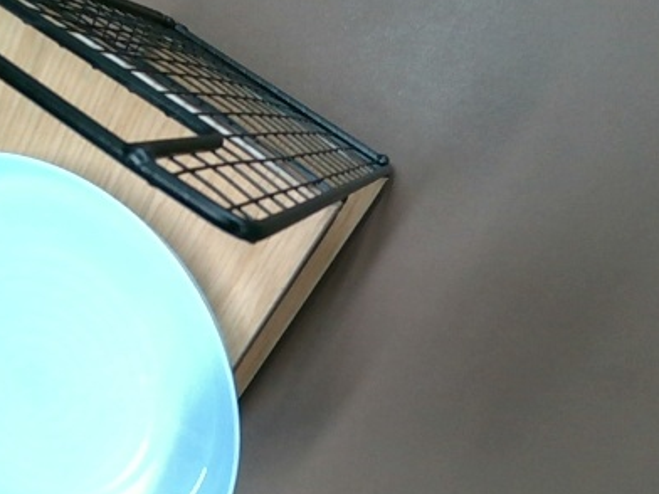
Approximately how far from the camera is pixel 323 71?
0.368 m

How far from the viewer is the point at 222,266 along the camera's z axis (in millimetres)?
226

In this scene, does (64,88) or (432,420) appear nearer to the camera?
(64,88)

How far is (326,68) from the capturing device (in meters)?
0.367

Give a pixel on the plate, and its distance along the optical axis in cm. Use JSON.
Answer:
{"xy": [29, 372], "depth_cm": 24.5}

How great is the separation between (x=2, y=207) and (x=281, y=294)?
0.110 meters

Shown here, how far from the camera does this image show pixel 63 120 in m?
0.129

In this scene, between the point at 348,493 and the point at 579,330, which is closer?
the point at 579,330

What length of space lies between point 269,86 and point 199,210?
258mm

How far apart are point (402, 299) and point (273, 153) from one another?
7.22 inches

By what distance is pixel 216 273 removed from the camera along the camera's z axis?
0.227 metres

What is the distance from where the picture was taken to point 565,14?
0.340 m

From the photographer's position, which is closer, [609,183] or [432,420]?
[609,183]

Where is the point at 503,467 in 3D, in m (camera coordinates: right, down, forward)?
(0.101, 0.130, 0.386)

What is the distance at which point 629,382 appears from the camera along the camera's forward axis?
1.194ft

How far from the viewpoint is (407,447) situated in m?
0.396

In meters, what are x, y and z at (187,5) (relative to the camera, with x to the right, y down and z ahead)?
(-0.082, -0.139, 0.375)

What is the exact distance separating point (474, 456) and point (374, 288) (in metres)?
0.117
